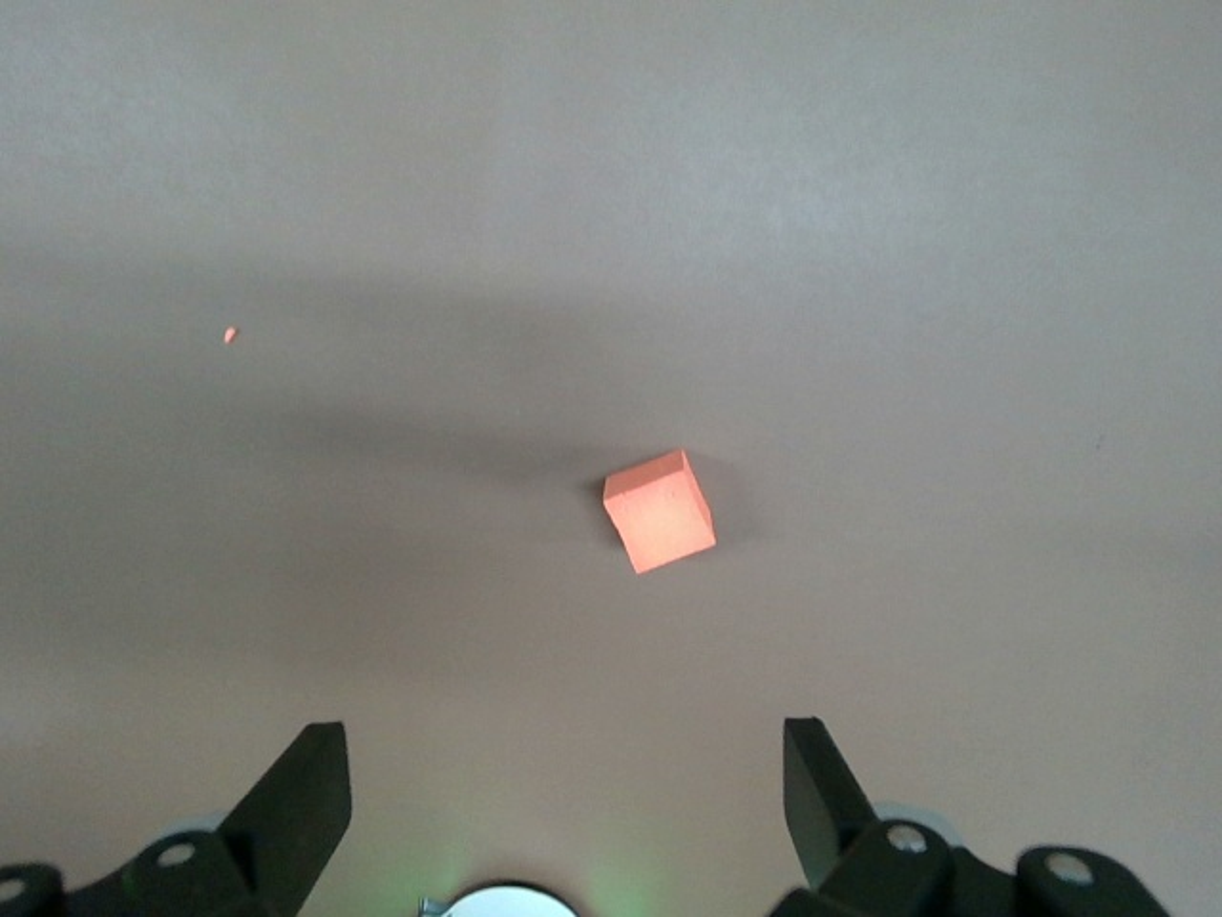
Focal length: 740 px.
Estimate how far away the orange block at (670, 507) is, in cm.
52.5
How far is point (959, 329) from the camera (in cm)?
53.0
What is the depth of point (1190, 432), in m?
0.542
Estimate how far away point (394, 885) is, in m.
0.699
